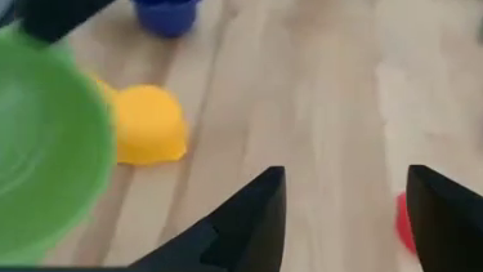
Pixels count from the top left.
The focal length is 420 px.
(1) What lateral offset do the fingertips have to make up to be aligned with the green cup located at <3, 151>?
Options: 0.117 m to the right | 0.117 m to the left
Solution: 0.117 m to the left
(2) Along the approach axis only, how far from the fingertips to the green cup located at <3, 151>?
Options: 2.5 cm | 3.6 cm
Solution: 3.6 cm
